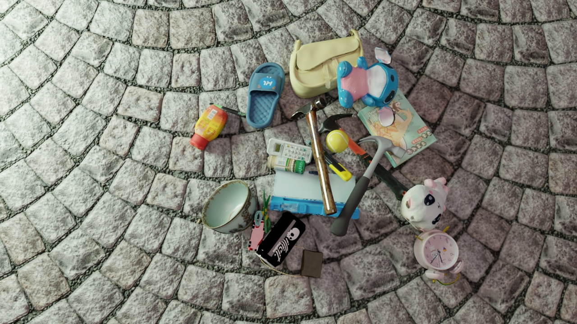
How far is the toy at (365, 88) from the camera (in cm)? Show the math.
Endpoints: (381, 48), (382, 125)
Actual size ≈ 21.7 cm
Apparent size = √((382 - 381)² + (125 - 48)²) = 77 px
Focal length ≈ 410 px
Distance = focal length · actual size / apparent size = 410 · 21.7 / 77 = 115.5 cm
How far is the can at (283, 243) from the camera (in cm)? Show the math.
Endpoints: (297, 217), (264, 261)
Actual size ≈ 15.3 cm
Apparent size = √((297 - 264)² + (261 - 217)²) = 55 px
Distance = focal length · actual size / apparent size = 410 · 15.3 / 55 = 114.1 cm
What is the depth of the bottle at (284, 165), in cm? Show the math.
Endpoints: (267, 161), (305, 167)
Actual size ≈ 11.1 cm
Apparent size = √((305 - 267)² + (167 - 161)²) = 38 px
Distance = focal length · actual size / apparent size = 410 · 11.1 / 38 = 119.8 cm
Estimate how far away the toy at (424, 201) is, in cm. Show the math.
Endpoints: (425, 179), (425, 231)
Actual size ≈ 14.8 cm
Apparent size = 231 - 179 = 52 px
Distance = focal length · actual size / apparent size = 410 · 14.8 / 52 = 116.7 cm
